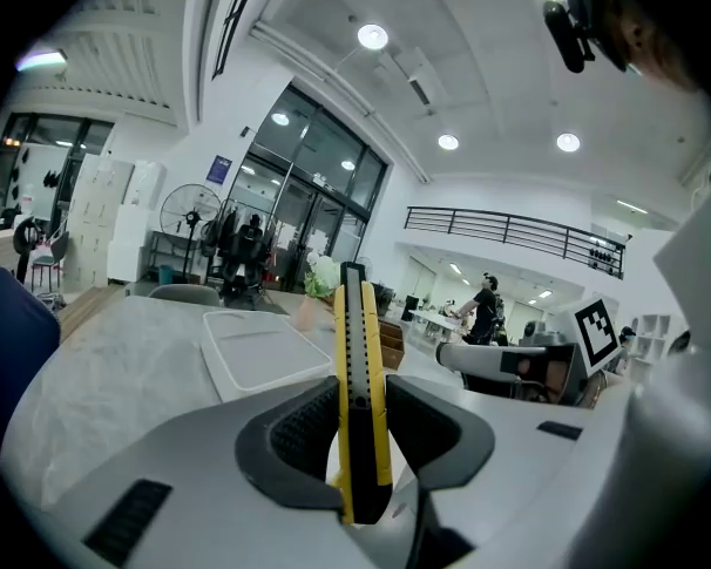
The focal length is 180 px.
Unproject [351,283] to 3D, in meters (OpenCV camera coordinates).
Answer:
(-0.003, -0.001, 0.117)

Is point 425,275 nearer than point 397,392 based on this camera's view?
No

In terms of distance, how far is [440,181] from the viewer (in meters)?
5.012

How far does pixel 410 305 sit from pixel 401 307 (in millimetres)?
302

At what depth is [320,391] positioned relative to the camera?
80 millimetres

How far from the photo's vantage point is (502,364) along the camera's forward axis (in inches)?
4.82

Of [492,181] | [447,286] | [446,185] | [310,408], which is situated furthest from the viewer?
[447,286]

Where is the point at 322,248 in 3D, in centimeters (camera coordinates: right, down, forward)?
(-83.0, -90.4, 431.1)

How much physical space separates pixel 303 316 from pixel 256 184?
3.630 meters

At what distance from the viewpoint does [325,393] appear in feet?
0.266

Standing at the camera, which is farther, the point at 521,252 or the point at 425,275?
the point at 425,275

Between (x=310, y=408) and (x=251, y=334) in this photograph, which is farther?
(x=251, y=334)

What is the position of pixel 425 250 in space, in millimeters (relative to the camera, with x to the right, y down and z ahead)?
(2170, -1069, 5249)

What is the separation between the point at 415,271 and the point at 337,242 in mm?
3336

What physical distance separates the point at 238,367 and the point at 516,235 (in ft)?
17.498

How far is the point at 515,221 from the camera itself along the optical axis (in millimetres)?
3387

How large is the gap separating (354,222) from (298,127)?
2.744 m

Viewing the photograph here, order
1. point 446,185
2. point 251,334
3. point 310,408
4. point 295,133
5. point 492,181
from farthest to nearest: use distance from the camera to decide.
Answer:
1. point 446,185
2. point 492,181
3. point 295,133
4. point 251,334
5. point 310,408

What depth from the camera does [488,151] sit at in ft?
10.857

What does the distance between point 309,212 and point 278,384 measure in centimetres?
418.1

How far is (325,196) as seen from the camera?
13.104 feet

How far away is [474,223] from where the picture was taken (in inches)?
161.68

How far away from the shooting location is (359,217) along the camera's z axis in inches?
190.25
